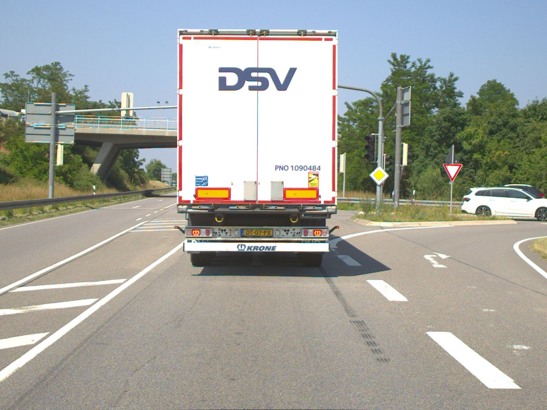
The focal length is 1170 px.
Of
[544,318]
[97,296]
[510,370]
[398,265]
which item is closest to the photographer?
[510,370]

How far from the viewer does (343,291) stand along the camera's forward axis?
16.6 metres

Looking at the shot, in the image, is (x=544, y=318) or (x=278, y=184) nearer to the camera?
(x=544, y=318)

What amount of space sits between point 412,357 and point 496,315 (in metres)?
3.71

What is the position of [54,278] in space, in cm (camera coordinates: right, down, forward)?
(-336, 113, 1802)

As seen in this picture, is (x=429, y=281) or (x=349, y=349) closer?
(x=349, y=349)

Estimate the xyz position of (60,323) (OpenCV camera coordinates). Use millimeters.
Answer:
(-2278, 1256, 12511)

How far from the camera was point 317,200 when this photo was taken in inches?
727

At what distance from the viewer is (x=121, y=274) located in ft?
62.7

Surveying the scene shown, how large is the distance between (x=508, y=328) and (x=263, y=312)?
2896 millimetres

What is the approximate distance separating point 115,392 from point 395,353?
310cm

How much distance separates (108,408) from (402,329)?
488cm

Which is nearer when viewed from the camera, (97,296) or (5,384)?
(5,384)

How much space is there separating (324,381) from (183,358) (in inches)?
59.2

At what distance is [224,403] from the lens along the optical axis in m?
8.16

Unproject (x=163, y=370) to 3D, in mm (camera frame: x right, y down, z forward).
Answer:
(-885, 1325, 9422)

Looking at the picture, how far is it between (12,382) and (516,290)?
10.1m

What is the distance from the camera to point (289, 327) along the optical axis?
12176 millimetres

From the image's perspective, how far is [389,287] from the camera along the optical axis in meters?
17.3

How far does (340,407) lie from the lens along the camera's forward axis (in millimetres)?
8093

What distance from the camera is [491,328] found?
496 inches

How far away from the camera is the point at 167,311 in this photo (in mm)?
13773

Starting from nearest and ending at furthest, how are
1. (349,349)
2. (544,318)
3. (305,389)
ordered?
(305,389)
(349,349)
(544,318)
